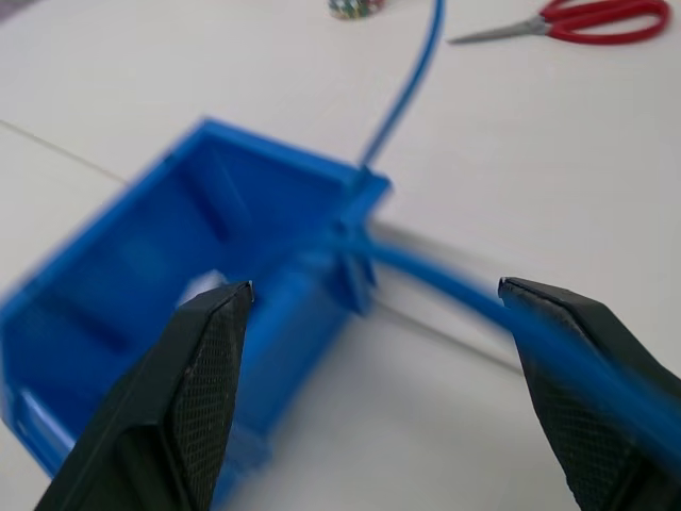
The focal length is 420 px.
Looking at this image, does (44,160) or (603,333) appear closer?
(603,333)

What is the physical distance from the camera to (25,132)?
423 millimetres

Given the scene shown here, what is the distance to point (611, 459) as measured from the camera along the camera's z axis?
6.2 centimetres

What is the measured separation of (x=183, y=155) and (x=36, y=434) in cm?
13.9

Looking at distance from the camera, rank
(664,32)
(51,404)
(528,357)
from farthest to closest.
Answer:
(664,32), (51,404), (528,357)

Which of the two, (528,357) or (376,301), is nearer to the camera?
(528,357)

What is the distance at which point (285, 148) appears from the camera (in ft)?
0.674

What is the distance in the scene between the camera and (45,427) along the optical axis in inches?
6.77

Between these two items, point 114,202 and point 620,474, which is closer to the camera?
point 620,474

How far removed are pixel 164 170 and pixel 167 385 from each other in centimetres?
17.0

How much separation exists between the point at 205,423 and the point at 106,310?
0.543 feet

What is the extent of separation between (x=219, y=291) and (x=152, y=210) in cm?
13.8

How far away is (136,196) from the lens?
202 millimetres

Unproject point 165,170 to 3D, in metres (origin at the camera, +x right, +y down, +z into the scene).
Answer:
(-0.084, -0.042, 0.208)

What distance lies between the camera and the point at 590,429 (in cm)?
6.6

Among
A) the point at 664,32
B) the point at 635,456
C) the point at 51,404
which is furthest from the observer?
the point at 664,32

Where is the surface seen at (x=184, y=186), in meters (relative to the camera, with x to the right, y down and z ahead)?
(-0.078, -0.035, 0.217)

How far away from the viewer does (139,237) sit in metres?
0.209

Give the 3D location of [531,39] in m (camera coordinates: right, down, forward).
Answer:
(0.154, -0.169, 0.326)

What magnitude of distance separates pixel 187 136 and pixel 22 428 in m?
0.151

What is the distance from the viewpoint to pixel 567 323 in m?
0.073

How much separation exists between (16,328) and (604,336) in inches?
8.11

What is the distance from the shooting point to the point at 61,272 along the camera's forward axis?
18.3cm
